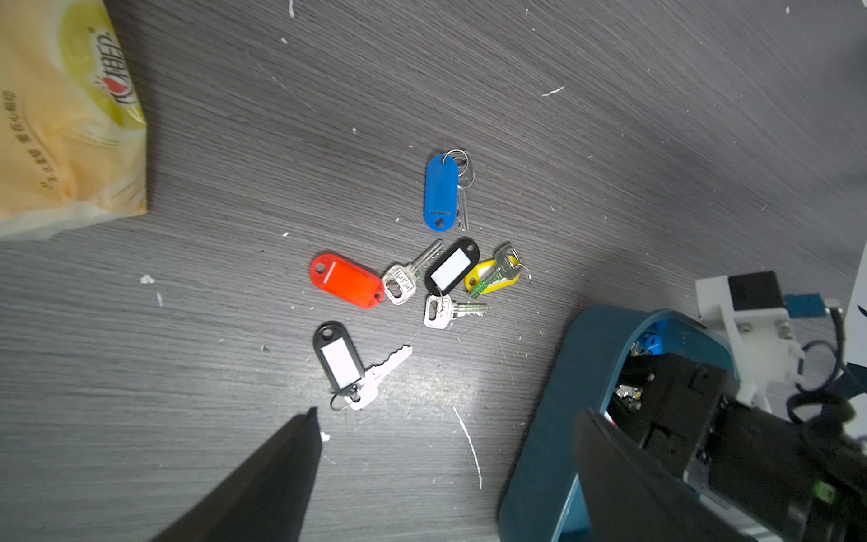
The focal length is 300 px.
Is the measured width of the red tag at pixel 338,277 above 5 centimeters? Return a boolean.
Answer: false
Relative to where the red tag at pixel 338,277 is in the frame, is the blue tag at pixel 440,185 up or down?
Answer: up
From the blue tag at pixel 440,185, in which camera directions and by how much does the silver key at pixel 398,279 lie? Left/right, up/down, forward/back please. I need it in cm.
Answer: 2.9 centimeters to the left / 6.0 centimeters down / 0.3 centimeters forward
